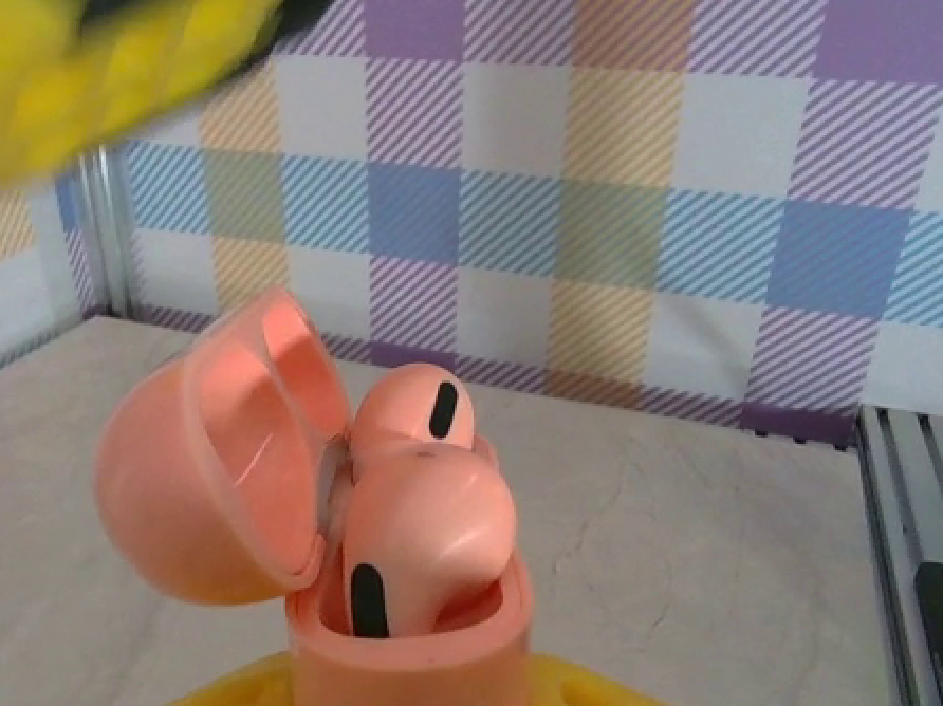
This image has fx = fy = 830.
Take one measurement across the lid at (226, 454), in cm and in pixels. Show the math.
Physical size: about 2.1 cm
Endpoints: (164, 366), (314, 576)
Size in pixels = sqrt((314 - 164)^2 + (576 - 366)^2) = 258 px
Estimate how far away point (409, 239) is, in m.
0.768
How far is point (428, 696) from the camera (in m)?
0.061
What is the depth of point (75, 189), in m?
0.832
